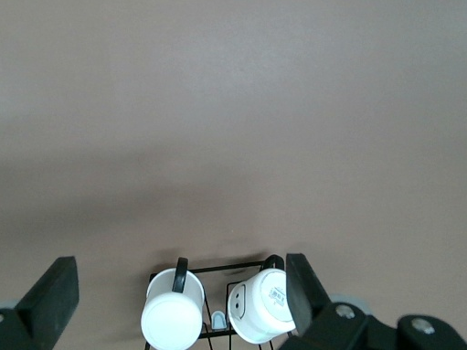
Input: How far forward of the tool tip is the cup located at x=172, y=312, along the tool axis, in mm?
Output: The cup located at x=172, y=312: 297 mm.
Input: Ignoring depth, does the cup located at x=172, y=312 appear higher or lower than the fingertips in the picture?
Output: In the picture, the cup located at x=172, y=312 appears lower than the fingertips.
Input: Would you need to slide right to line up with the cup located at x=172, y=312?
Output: No
